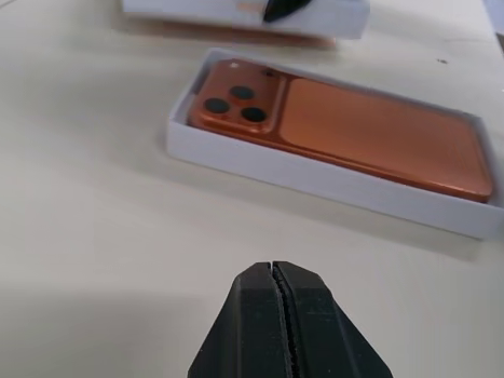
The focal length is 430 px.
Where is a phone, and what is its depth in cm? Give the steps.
Location: (449, 158)
Endpoints: (202, 87), (486, 163)
Apparent size = √((486 - 202)² + (163 - 87)²) = 294 px
Actual size ≈ 15.7 cm
Depth = focal length · actual size / apparent size = 430 · 15.7 / 294 = 23.0 cm
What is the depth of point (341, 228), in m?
0.197
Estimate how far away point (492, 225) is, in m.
0.206
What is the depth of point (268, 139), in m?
0.207
